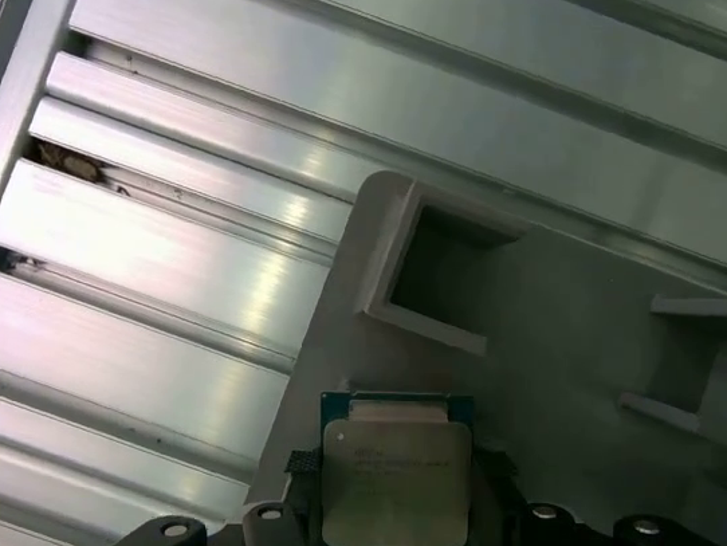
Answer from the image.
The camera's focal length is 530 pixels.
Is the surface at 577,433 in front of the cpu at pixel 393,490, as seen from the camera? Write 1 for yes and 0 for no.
0

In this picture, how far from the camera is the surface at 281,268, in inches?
7.2 in, roughly.

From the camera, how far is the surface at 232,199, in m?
That's 0.185 m.

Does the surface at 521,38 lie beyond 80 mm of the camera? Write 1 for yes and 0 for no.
1

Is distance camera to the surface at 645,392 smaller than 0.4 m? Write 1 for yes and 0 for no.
1

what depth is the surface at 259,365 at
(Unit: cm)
Estimated at 18.3 cm.

